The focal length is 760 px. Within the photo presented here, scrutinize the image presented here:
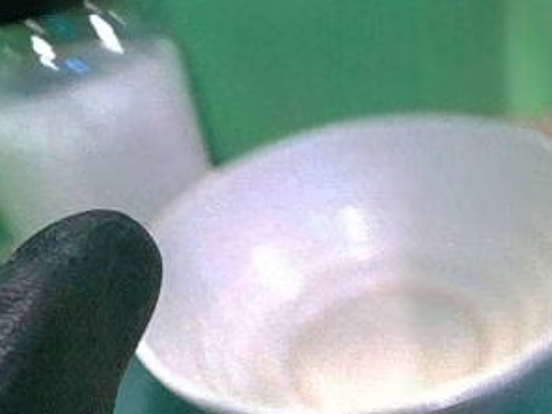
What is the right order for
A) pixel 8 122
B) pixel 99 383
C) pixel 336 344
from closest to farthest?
pixel 99 383, pixel 336 344, pixel 8 122

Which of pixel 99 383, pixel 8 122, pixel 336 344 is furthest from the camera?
pixel 8 122

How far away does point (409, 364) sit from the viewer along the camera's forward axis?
0.265 meters

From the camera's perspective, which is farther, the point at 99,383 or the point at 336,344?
the point at 336,344

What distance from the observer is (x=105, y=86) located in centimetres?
32.4

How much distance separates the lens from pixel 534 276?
259 mm

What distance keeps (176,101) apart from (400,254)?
0.409 feet

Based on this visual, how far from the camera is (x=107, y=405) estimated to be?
0.089 metres

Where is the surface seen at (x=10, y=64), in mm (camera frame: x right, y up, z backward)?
(-109, 59, -319)

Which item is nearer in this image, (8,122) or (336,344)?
(336,344)

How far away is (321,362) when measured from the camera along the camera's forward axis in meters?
0.270

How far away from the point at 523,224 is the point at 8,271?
22.4cm

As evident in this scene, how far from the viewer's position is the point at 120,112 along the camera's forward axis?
0.331m

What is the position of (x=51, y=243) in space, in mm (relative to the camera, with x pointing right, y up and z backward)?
(-25, -4, -87)

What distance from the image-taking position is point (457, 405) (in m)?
0.184

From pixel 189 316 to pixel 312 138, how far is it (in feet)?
0.302

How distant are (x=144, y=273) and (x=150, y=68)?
9.65 inches

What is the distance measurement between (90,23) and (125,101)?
0.036 meters

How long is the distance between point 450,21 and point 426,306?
0.193 metres

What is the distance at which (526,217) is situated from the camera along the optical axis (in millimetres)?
270

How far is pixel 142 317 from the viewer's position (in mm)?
100

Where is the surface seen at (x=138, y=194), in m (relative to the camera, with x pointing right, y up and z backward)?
(-0.062, 0.006, -0.351)
